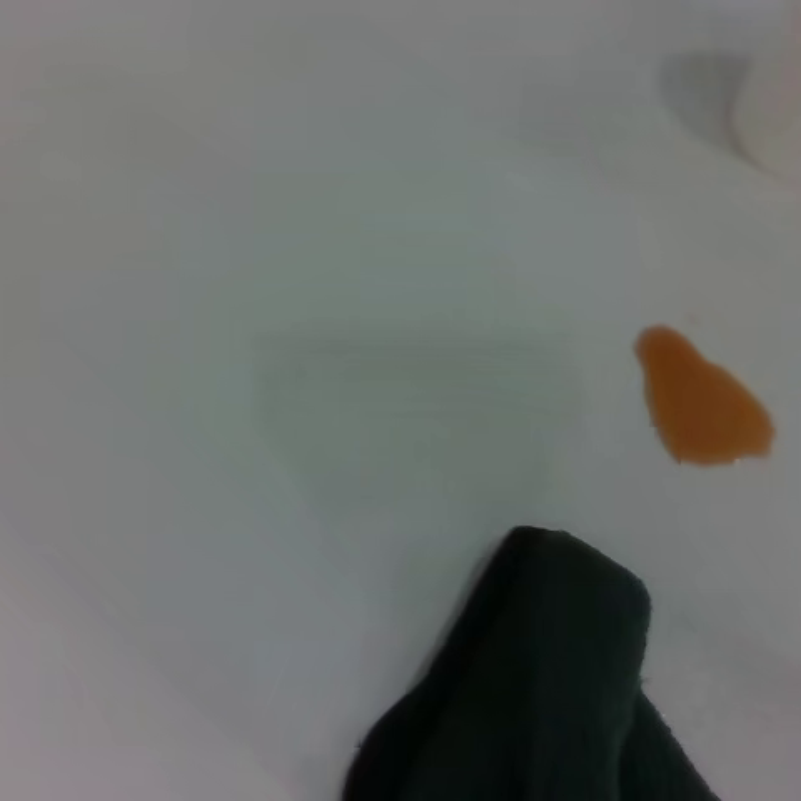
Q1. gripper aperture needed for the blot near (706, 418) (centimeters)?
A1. 4.7 centimeters

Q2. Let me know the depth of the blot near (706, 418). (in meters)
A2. 0.324 meters

